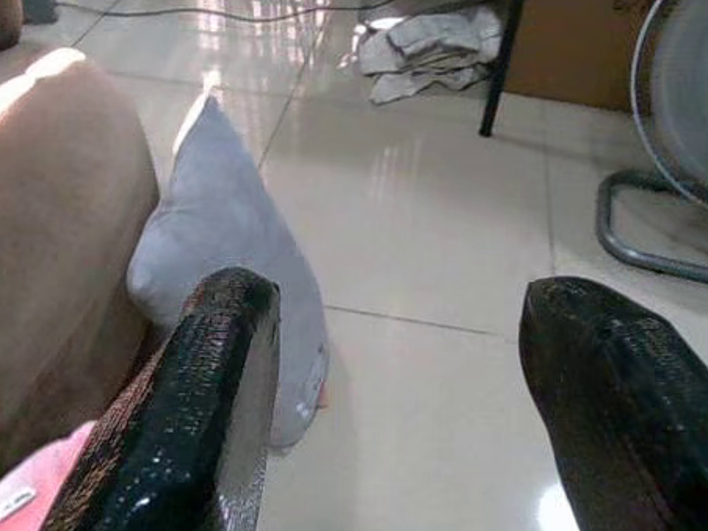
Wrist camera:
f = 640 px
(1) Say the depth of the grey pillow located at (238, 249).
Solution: 60.6 centimeters
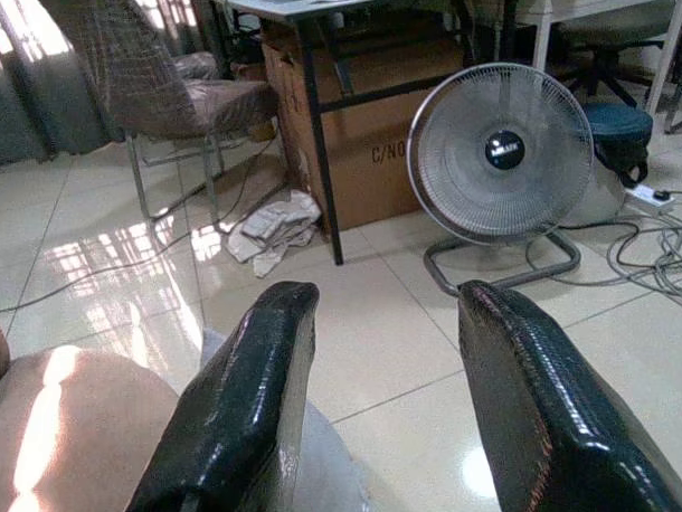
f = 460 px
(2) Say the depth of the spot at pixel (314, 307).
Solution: 10.0 centimeters
